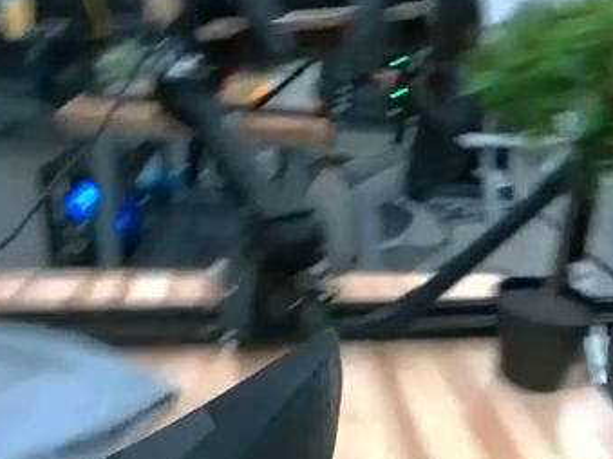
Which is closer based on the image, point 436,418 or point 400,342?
point 436,418

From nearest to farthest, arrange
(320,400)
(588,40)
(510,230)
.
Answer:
(320,400) < (588,40) < (510,230)

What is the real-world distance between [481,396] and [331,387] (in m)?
0.57

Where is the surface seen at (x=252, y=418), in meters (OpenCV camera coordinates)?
(-0.006, 0.023, 0.072)

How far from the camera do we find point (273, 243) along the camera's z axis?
64.6 cm

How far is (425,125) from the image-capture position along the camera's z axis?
7.753 ft

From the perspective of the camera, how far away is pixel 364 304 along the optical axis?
760 millimetres

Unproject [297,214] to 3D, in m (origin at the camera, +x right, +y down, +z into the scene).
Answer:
(-0.007, -0.016, 0.657)

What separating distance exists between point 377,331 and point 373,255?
181.1 centimetres

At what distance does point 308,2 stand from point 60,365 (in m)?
0.40

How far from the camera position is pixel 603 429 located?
0.57 meters

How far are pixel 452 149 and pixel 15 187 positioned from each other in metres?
2.67

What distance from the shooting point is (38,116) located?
4502mm

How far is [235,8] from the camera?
491 mm

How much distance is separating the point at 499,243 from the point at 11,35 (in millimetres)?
4208

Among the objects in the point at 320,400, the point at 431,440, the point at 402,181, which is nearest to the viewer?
the point at 320,400

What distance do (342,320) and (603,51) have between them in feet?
1.39

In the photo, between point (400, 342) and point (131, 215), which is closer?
point (400, 342)

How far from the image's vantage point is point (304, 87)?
2.17 metres

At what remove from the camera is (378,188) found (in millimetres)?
2533

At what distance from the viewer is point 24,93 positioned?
14.505 feet

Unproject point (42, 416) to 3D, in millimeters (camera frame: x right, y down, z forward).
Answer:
(-212, 154, 519)
